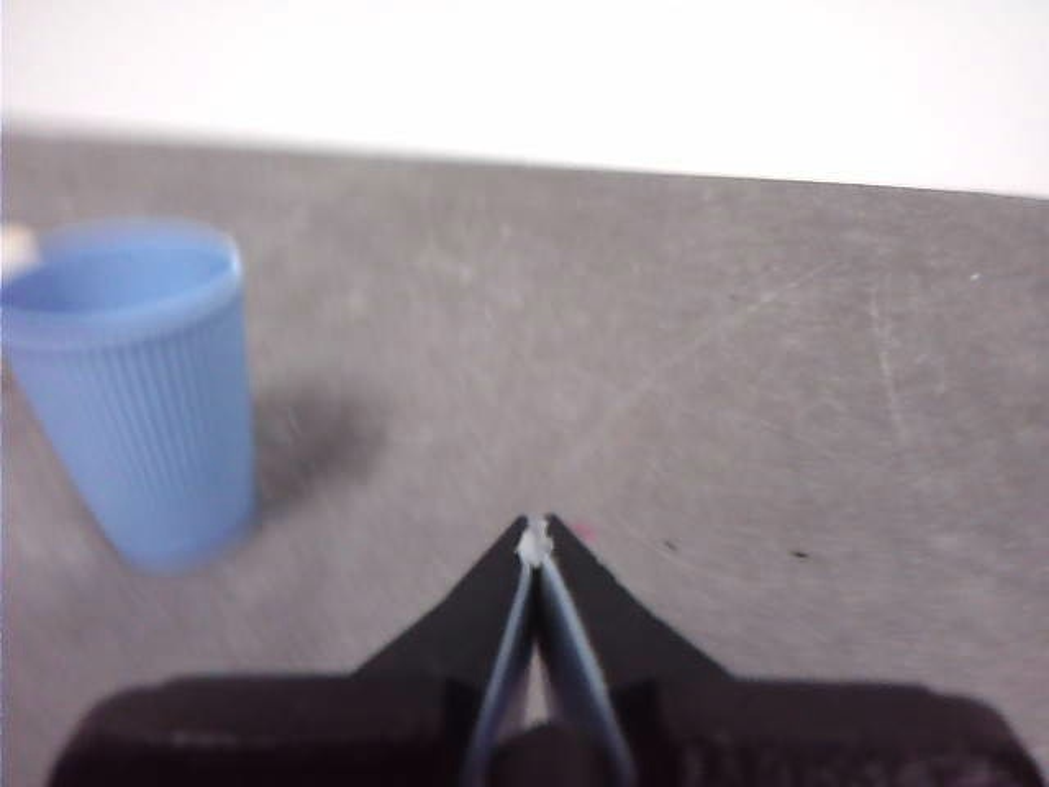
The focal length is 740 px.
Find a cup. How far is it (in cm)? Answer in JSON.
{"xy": [136, 395], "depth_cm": 23.6}
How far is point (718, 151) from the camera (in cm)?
70.1
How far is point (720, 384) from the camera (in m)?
0.404
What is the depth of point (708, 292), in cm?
50.0
